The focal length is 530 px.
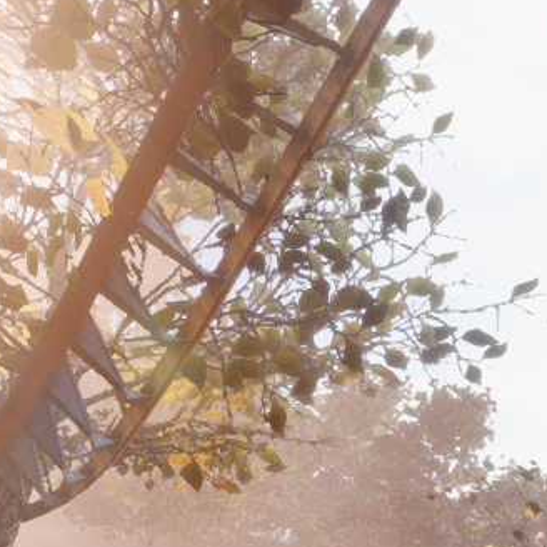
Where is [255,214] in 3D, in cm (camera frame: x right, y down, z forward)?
(-18, -66, 579)

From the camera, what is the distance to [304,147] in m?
5.65

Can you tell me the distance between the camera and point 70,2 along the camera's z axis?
5869 millimetres

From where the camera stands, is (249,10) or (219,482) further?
(219,482)

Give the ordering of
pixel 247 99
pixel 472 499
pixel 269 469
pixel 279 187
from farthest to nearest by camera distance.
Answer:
pixel 472 499, pixel 269 469, pixel 279 187, pixel 247 99

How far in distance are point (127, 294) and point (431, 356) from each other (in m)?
8.19

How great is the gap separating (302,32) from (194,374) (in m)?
5.16

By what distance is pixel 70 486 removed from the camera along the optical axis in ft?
27.4

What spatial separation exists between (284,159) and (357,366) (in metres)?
3.96

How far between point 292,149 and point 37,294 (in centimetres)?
5785

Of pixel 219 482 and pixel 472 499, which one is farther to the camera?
pixel 472 499

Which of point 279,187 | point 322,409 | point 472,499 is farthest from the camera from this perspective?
point 322,409

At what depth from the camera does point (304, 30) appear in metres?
5.33

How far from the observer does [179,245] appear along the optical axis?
6.17 m

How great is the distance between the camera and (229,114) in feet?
21.0

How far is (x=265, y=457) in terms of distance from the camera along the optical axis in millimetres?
14119

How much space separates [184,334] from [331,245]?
2.13m

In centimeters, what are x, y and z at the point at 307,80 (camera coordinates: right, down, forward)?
(83, -456, 1237)

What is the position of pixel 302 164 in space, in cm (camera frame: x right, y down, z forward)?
(33, -120, 575)

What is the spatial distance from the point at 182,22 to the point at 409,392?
79.1 meters

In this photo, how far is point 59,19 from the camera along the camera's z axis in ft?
19.8

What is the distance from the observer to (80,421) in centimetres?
712

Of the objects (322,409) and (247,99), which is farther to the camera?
(322,409)
